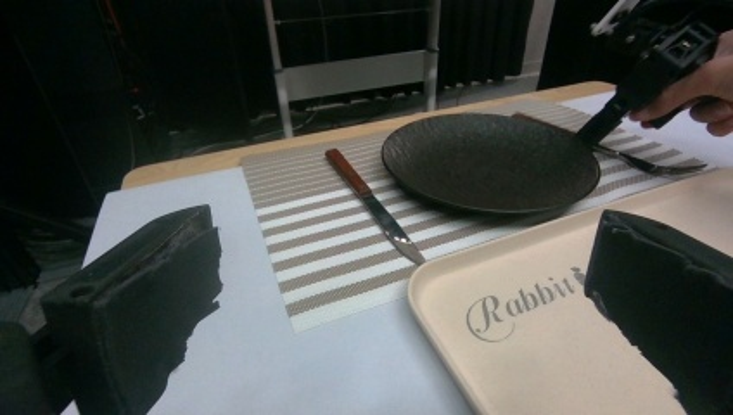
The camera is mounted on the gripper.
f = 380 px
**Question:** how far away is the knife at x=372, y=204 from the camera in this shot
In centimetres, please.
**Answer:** Around 34.0 centimetres.

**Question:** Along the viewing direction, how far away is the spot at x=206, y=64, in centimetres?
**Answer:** Around 157.9 centimetres.

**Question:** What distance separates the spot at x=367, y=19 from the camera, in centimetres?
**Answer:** Around 193.2 centimetres.

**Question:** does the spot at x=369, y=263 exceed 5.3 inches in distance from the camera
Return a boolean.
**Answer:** True

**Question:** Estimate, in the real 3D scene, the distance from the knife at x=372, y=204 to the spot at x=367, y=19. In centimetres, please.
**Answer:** Around 186.3 centimetres.

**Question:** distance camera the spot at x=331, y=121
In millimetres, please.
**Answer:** Around 2121 millimetres.

